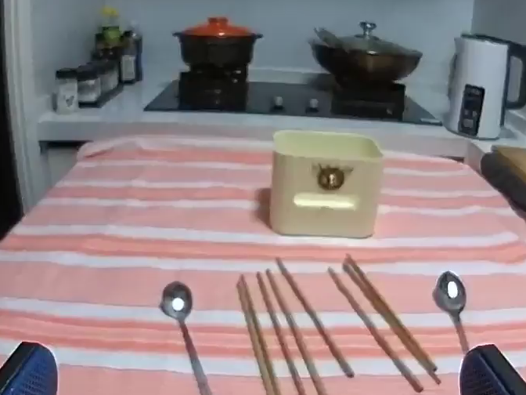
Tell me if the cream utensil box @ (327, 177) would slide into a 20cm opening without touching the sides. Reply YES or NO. YES.
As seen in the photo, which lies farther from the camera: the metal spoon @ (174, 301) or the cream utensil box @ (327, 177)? cream utensil box
